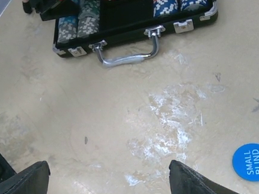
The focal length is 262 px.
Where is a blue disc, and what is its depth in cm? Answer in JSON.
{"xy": [253, 162], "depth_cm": 33.9}
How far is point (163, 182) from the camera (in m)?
0.388
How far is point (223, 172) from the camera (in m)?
0.356
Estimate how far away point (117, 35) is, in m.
0.448
